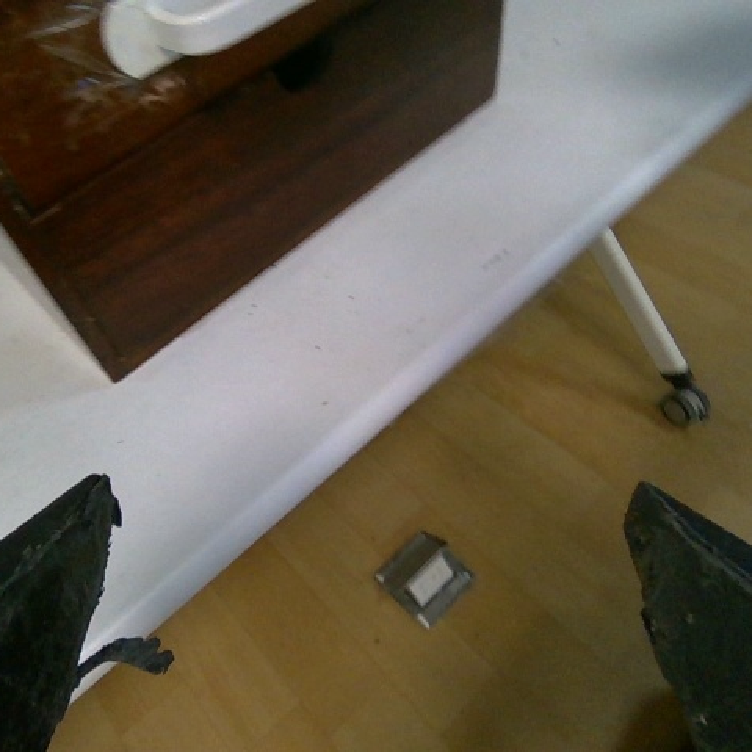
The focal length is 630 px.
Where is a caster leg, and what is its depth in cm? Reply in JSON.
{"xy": [679, 404], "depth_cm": 114.5}
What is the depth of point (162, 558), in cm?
29.4
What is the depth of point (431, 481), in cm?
115.8
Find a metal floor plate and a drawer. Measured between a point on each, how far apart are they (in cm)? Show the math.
Metal floor plate: at (425, 578), depth ≈ 104.0 cm
Drawer: at (24, 94), depth ≈ 24.4 cm
Difference in the image plane ≈ 53.8 cm
Depth difference = 104.0 - 24.4 = 79.6 cm
Straight-line distance = √(difference in the image plane² + depth difference²) = √(53.8² + 79.6²) = 96.1 cm
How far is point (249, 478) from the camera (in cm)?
31.2
